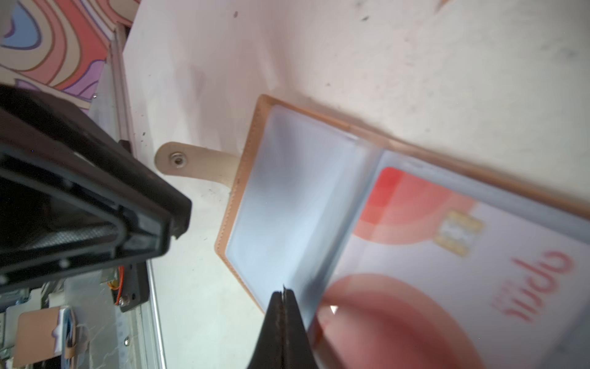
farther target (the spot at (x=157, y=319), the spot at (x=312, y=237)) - the spot at (x=157, y=319)
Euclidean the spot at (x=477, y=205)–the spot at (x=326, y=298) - 6.2cm
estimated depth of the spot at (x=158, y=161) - 12.2cm
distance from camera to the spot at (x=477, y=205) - 6.1cm
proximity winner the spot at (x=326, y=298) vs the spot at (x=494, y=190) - the spot at (x=494, y=190)
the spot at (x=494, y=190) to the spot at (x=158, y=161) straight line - 15.0cm
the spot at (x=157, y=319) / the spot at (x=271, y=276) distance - 17.8cm
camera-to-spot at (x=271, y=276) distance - 11.2cm
